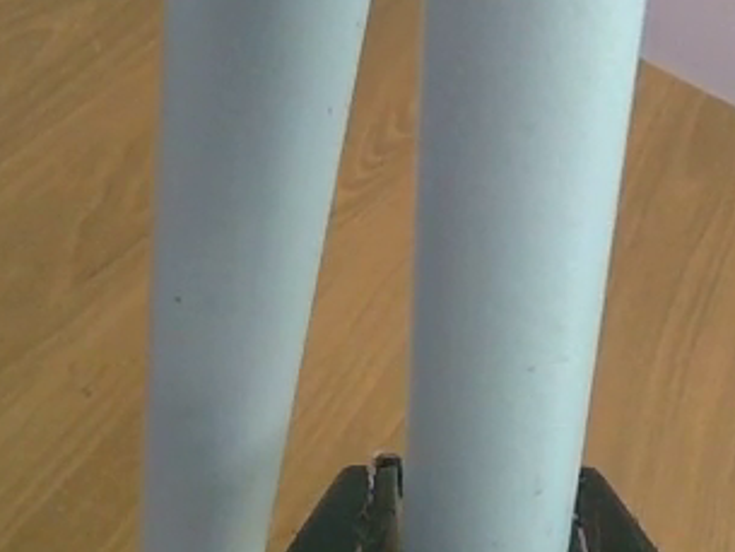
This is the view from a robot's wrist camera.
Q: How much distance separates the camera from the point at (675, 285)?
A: 42.4 cm
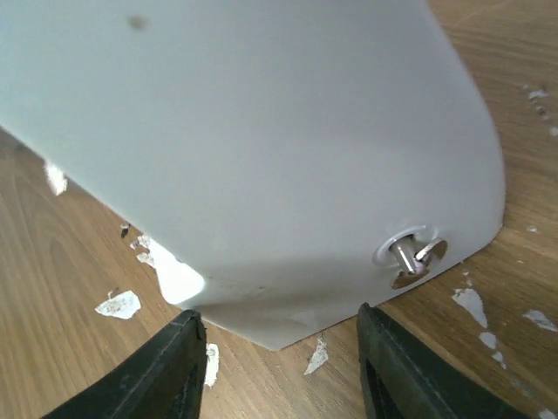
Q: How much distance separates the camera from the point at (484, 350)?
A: 10.8 cm
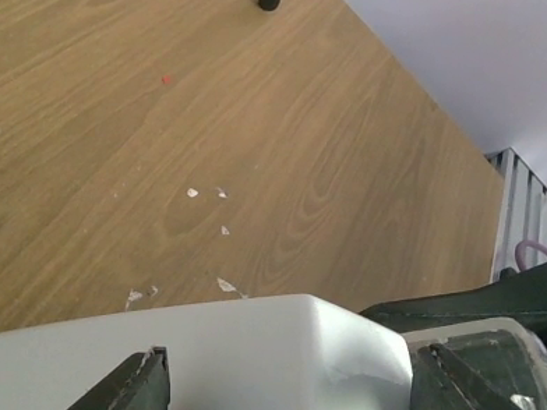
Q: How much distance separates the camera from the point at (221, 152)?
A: 37.5 cm
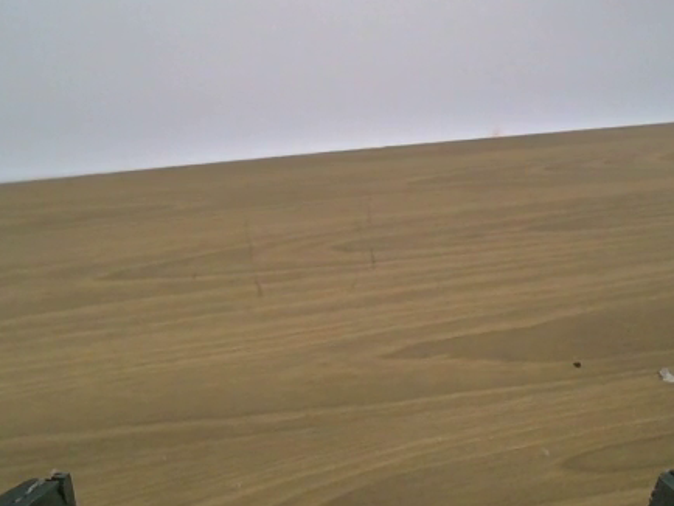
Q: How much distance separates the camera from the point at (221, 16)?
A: 41.6 cm
